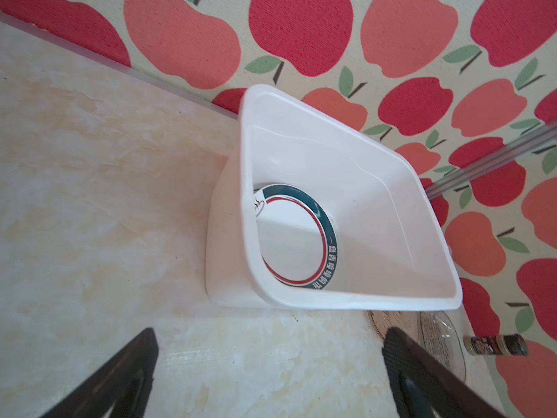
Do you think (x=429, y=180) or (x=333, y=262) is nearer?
(x=333, y=262)

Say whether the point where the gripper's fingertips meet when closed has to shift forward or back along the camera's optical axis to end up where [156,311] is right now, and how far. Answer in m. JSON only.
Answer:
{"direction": "forward", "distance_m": 0.183}

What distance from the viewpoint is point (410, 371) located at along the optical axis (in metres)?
0.08

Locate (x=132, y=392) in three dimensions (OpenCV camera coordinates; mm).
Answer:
(-50, 58, 79)

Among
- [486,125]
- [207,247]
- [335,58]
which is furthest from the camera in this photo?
[486,125]

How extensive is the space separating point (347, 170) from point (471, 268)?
24.04 inches

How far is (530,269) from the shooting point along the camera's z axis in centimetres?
63.2

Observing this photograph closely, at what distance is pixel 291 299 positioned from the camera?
0.18 m

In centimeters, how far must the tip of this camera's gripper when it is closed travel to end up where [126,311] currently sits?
24.5

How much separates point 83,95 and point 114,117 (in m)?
0.05

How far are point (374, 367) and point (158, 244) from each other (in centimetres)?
41.1

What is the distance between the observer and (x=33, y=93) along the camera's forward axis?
29.6cm

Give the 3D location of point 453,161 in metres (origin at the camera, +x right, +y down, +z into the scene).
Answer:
(0.553, -0.141, 0.753)

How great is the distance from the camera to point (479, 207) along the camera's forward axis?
74.7 cm

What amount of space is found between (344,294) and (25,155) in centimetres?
38.5

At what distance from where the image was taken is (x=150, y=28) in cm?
37.3

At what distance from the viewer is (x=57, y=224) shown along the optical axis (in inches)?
10.15

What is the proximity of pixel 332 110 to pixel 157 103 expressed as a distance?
0.37 metres

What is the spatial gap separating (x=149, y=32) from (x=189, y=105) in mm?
117

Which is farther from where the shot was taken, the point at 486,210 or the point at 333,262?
the point at 486,210

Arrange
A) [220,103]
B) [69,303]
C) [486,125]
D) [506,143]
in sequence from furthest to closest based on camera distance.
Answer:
[506,143]
[486,125]
[220,103]
[69,303]

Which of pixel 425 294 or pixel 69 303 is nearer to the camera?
pixel 69 303

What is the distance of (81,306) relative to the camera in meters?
0.24

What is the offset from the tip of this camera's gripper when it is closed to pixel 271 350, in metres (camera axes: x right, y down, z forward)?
(-0.008, 0.138, 0.240)

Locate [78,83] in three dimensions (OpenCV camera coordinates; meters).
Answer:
(-0.297, -0.174, 0.335)

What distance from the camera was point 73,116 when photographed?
0.31 metres

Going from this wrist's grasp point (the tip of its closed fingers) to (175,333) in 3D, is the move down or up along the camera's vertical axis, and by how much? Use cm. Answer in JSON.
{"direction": "down", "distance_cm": 9.0}
